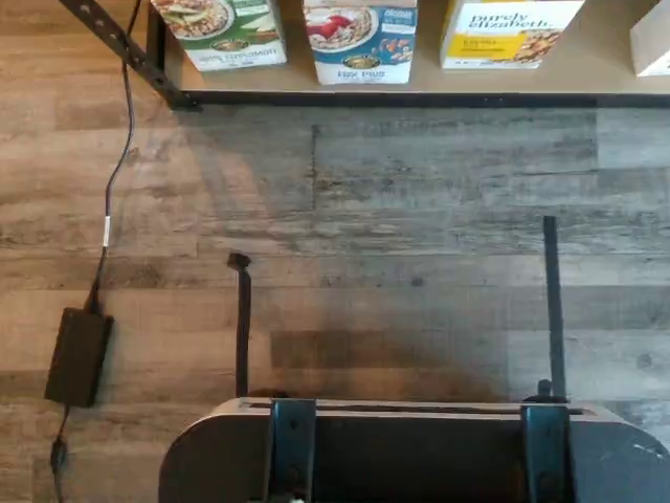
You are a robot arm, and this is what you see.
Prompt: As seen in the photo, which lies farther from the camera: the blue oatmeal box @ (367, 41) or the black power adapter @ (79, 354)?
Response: the black power adapter

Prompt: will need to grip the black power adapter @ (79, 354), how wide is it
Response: 7.5 cm

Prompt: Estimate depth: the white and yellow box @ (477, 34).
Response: 75.3 cm

